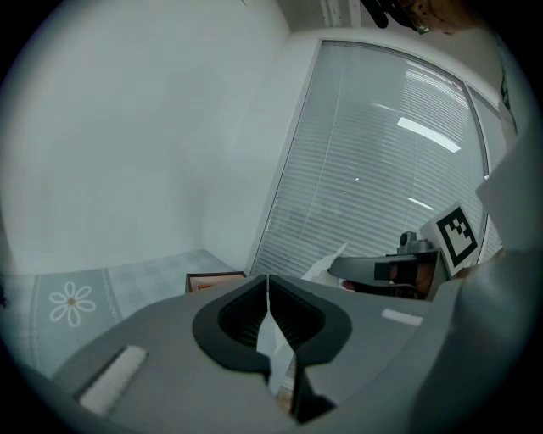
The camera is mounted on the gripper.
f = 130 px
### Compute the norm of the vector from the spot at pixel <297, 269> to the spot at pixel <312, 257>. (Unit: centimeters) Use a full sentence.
The real-world distance between the spot at pixel <297, 269> and the spot at pixel <312, 257> is approximately 8.5 cm.

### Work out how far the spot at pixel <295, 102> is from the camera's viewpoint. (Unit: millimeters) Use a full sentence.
Looking through the camera, the spot at pixel <295, 102> is about 508 mm away.

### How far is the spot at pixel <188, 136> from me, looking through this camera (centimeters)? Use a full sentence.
The depth of the spot at pixel <188, 136> is 39.4 cm.

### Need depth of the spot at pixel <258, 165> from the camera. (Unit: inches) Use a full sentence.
In camera coordinates, the spot at pixel <258, 165> has a depth of 22.1 in.

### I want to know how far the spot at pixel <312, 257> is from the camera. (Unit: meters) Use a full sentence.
The spot at pixel <312, 257> appears at a camera distance of 0.488 m.

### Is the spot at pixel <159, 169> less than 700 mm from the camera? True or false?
True.

